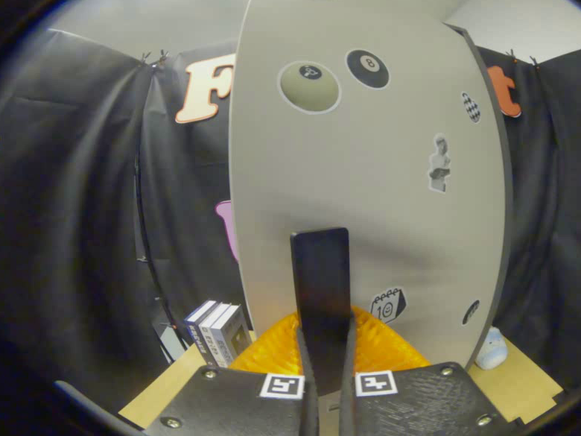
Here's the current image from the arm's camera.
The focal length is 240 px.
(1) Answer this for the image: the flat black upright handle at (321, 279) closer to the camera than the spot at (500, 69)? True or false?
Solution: true
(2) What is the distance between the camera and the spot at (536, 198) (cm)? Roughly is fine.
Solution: about 55 cm
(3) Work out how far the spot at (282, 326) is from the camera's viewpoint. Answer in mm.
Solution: about 116 mm
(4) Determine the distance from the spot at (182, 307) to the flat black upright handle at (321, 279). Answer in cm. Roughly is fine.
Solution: about 82 cm
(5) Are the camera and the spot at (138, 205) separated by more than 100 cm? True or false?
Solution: false
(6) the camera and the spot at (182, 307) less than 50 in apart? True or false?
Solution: true
